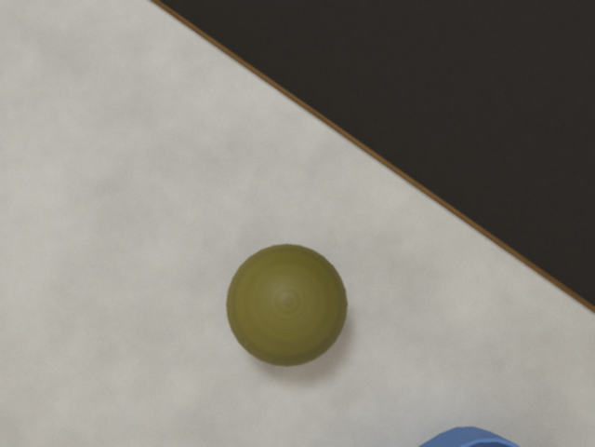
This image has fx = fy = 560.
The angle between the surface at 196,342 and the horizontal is 0°.
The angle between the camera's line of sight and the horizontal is 79°.
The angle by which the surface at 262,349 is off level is 56°.
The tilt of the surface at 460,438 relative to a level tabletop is 90°.
